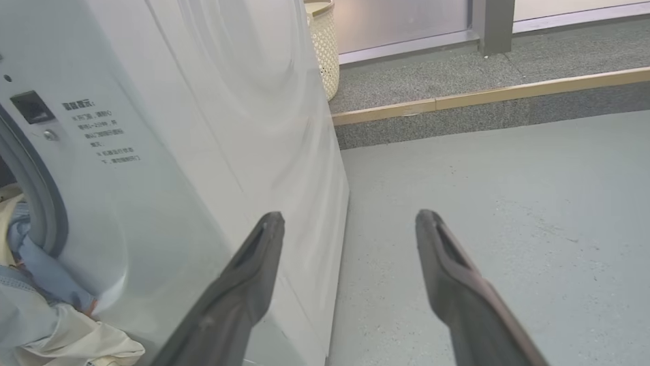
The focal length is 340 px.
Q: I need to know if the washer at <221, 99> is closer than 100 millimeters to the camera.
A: No.
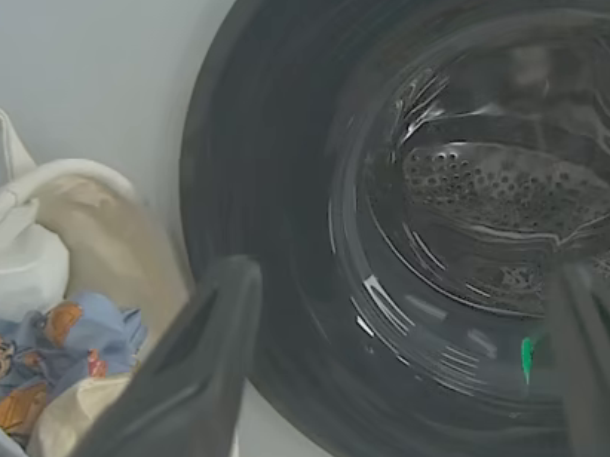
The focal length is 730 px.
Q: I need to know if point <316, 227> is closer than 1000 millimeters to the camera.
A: Yes.
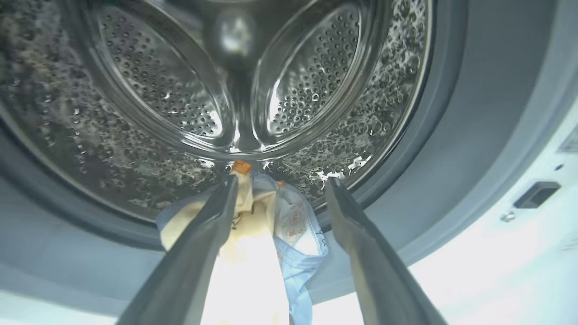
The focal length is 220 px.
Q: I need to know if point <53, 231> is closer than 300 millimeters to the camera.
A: Yes.
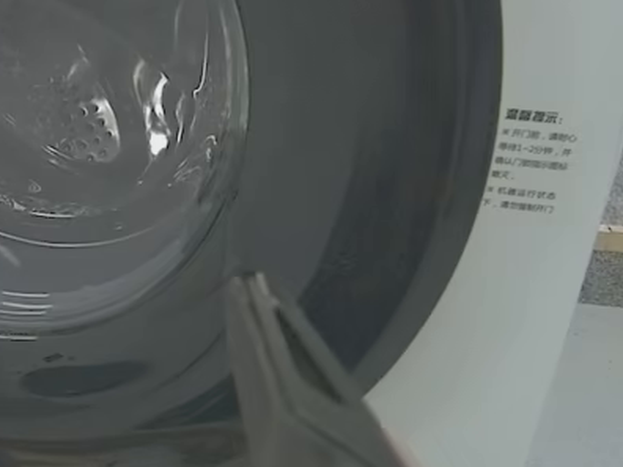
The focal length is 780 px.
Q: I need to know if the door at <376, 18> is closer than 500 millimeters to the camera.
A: Yes.
